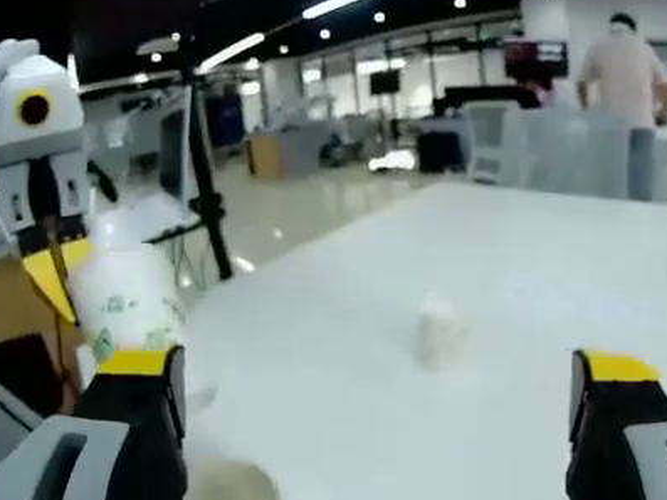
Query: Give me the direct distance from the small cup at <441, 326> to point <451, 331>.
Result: 17 mm
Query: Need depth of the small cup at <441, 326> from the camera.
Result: 382 mm
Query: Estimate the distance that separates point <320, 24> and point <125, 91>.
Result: 3679 mm
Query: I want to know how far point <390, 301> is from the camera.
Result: 579 mm
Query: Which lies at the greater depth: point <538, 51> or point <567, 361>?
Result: Point <538, 51>
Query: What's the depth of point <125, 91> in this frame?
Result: 5090 mm
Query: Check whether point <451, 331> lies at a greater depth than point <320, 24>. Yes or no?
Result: No
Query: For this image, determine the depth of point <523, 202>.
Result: 913 mm
